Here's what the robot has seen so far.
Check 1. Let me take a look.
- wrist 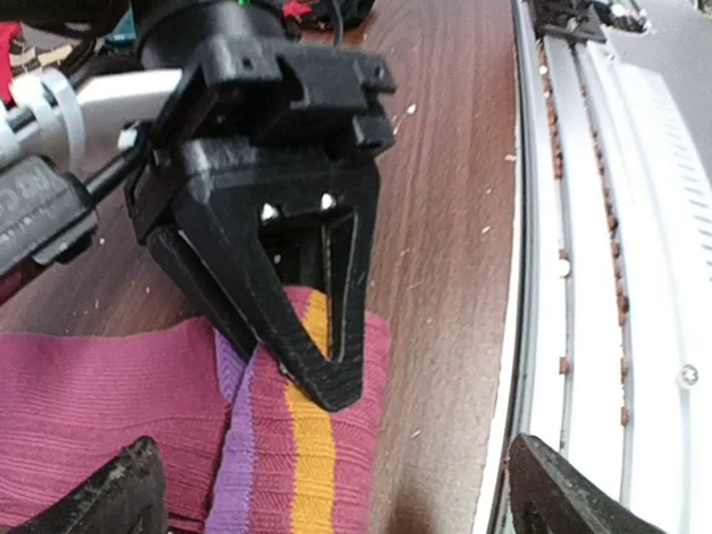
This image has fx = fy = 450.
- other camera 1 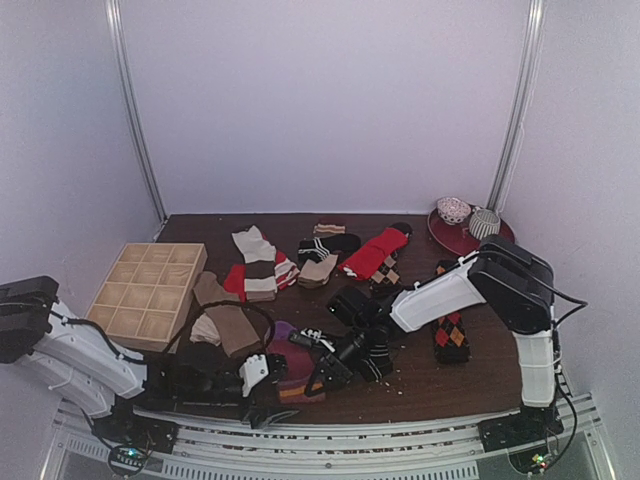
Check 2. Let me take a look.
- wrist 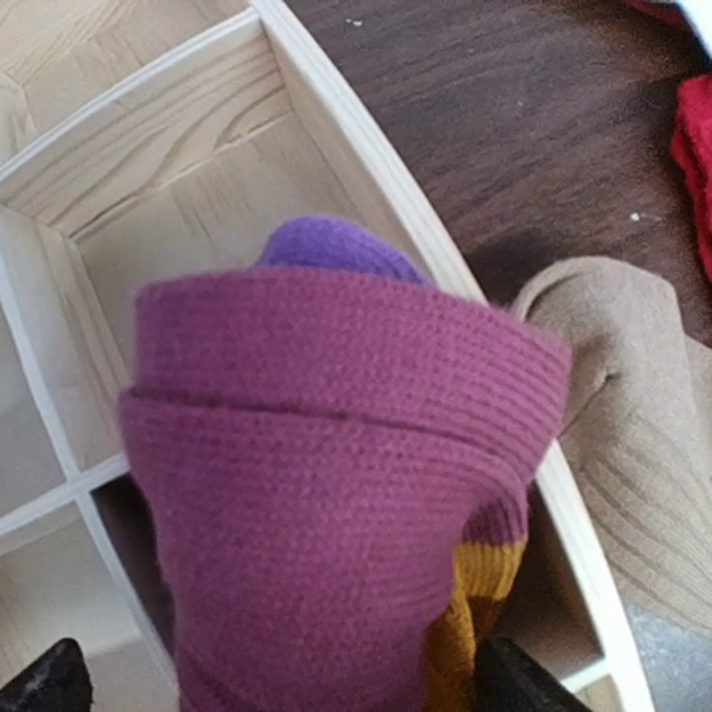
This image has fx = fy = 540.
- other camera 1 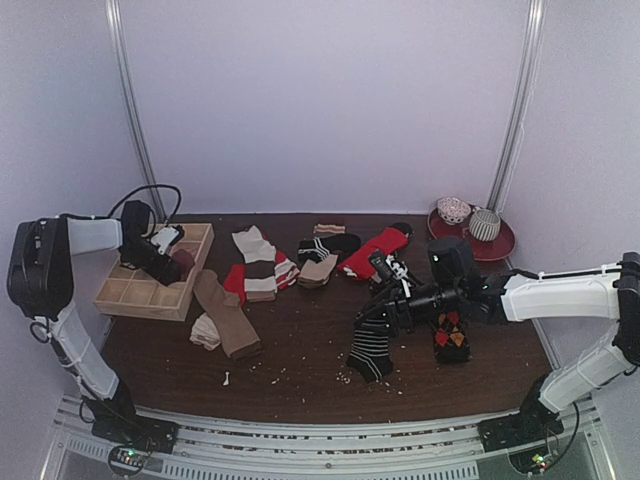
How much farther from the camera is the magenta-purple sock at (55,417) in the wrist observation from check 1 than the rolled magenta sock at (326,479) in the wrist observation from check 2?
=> 7.4 cm
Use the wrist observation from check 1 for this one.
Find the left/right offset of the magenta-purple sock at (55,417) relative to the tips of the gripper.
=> 10.9 cm left
